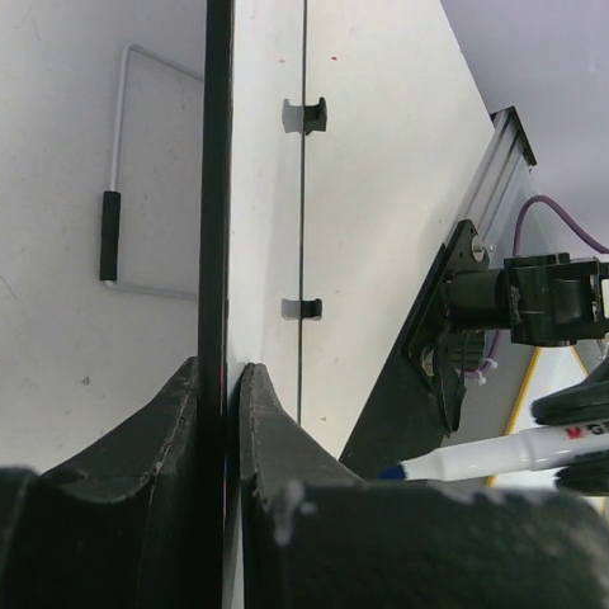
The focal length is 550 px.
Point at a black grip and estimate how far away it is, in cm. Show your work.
Pixel: (112, 197)
Endpoints: (108, 279), (112, 191)
Size in the image = sqrt((112 - 108)^2 + (279 - 191)^2) = 88 px
Real size ≈ 5.3 cm
Distance from the camera = focal length * real size / size in the image = 550 * 5.3 / 88 = 33.1 cm
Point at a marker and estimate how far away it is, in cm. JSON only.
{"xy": [548, 447], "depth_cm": 12.9}
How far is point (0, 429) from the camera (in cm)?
28.1
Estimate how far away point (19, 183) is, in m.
0.291
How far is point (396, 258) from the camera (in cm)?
52.7
